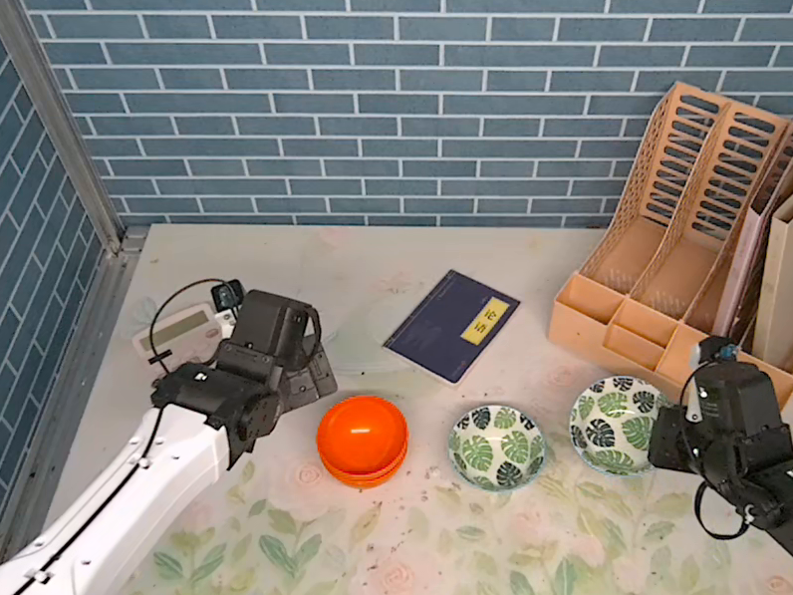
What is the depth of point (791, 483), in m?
0.60
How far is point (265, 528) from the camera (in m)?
0.91
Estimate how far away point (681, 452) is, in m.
0.76
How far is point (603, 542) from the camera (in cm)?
90.1
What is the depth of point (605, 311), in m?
1.04
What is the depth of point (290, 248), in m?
1.22
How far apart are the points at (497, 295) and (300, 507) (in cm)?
43.6
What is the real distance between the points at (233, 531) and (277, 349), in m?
0.37
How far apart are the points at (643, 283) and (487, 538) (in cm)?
48.4
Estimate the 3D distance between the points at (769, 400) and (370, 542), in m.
0.50
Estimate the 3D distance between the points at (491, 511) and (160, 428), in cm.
50.7
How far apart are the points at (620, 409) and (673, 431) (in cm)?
13.9
